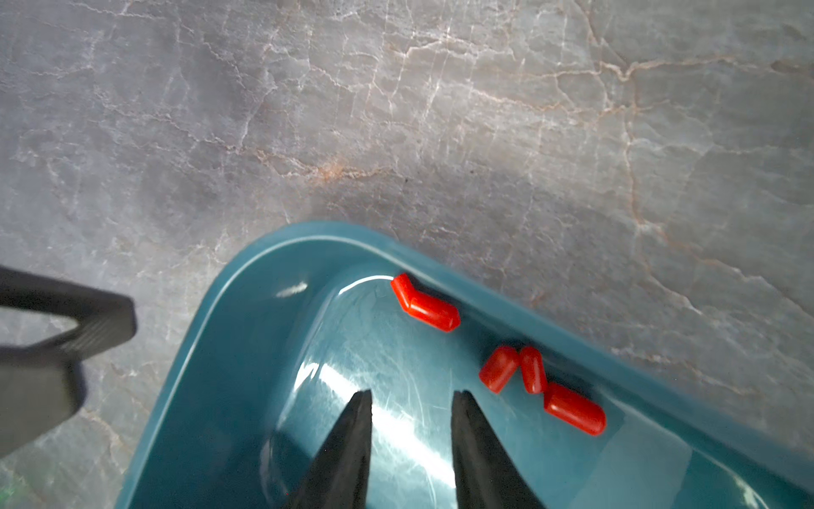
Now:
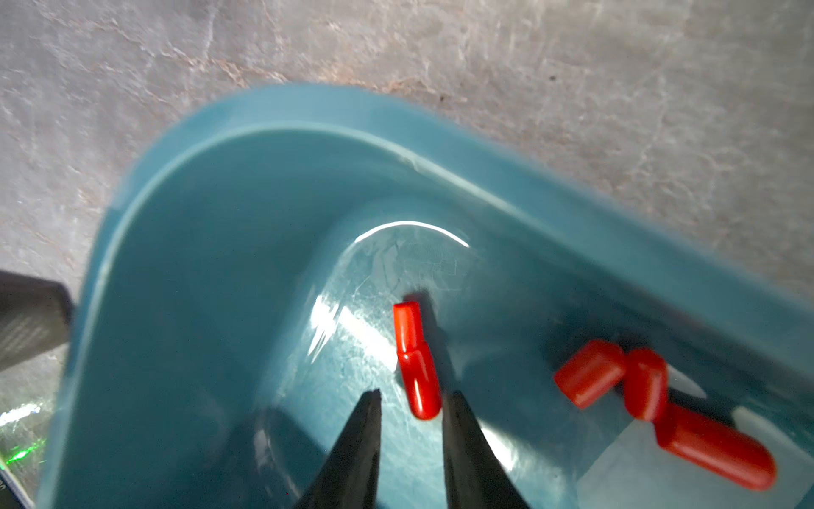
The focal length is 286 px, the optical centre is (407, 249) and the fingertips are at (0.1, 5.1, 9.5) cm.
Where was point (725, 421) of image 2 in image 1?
[578, 391]
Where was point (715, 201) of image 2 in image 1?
[565, 244]
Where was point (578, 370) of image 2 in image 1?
[491, 368]
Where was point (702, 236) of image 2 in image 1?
[560, 265]
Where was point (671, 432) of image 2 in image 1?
[550, 400]
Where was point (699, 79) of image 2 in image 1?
[549, 176]
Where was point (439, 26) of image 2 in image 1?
[404, 138]
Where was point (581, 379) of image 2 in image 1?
[494, 374]
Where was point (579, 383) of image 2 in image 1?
[493, 376]
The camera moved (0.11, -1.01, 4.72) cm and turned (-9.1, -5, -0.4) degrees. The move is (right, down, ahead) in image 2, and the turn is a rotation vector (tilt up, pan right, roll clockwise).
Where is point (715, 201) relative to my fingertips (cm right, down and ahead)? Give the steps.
Same point in image 1: (565, 244)
Lens distortion: small
Corrected for the turn = (565, 244) rotated by (9.1, 5, 0.4) degrees = (602, 198)
Disparity in x = 602 - 715 = -113 px
Pixels from centre = 602 - 407 = 195 px
Depth = (focal length · move right - pixels from centre · move ahead) / disparity = (286 · 0.11 - 195 · 4.72) / (-113) = (31.46 - 920.4) / (-113) = -888.94 / (-113) = 7.9 cm
Right of the camera = (x - centre x) · depth / focal length = (715 - 407) · 7.9 / 286 = 8.5 cm
Down from the camera = (y - centre y) · depth / focal length = (201 - 249) · 7.9 / 286 = -1.3 cm
Offset = (right, down, depth) - fingertips = (8.5, -1.3, 7.9) - (0.1, 5.1, 9.5) = (8.4, -6.4, -1.6) cm
Between the fingers? no
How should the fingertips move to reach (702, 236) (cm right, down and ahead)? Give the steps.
Same point in image 1: (560, 265)
Lens distortion: small
Corrected for the turn = (560, 265) rotated by (9.1, 5, 0.4) degrees = (594, 220)
Disparity in x = 594 - 702 = -108 px
Pixels from centre = 594 - 407 = 187 px
Depth = (focal length · move right - pixels from centre · move ahead) / disparity = (286 · 0.11 - 187 · 4.72) / (-108) = (31.46 - 882.64) / (-108) = -851.18 / (-108) = 7.9 cm
Right of the camera = (x - centre x) · depth / focal length = (702 - 407) · 7.9 / 286 = 8.1 cm
Down from the camera = (y - centre y) · depth / focal length = (236 - 249) · 7.9 / 286 = -0.4 cm
Offset = (right, down, depth) - fingertips = (8.1, -0.4, 7.9) - (0.1, 5.1, 9.5) = (8.0, -5.5, -1.6) cm
Between the fingers? no
